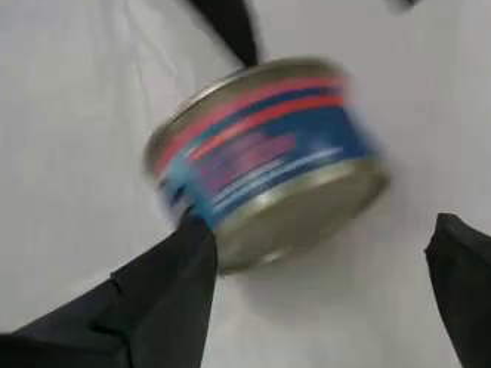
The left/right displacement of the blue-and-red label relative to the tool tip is 1.0 cm left.
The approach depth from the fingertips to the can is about 4.1 cm.
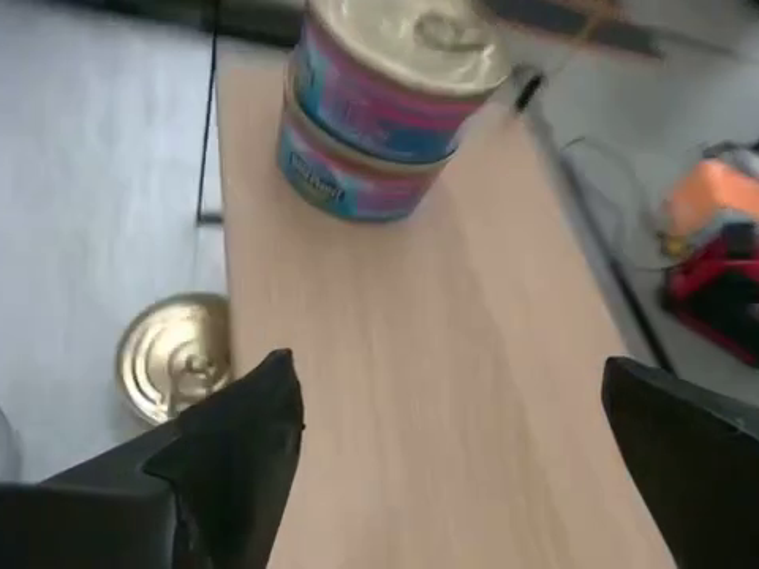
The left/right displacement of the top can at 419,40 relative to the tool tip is 0.9 cm left.
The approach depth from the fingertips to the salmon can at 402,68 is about 10.6 cm.
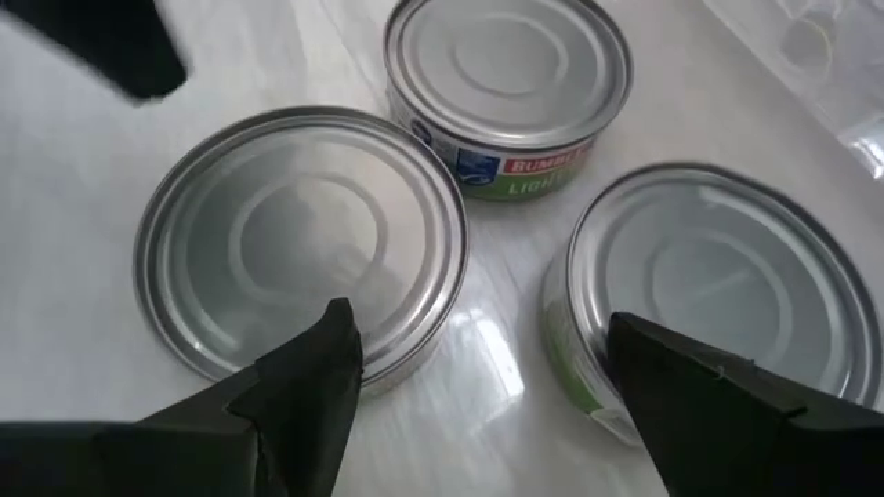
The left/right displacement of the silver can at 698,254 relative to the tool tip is 5.2 cm right.
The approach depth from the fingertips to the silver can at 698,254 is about 0.8 cm.
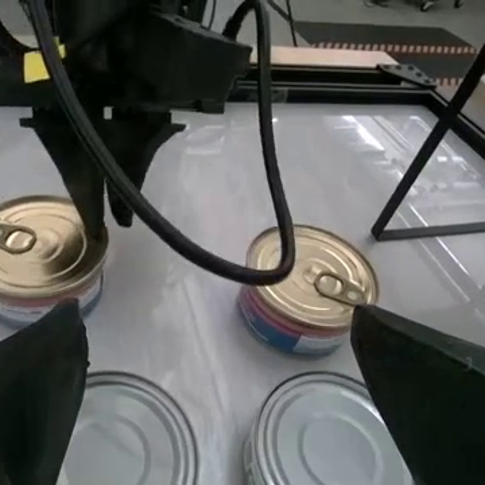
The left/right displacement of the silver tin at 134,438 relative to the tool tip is 3.6 cm left.
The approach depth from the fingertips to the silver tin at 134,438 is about 6.7 cm.
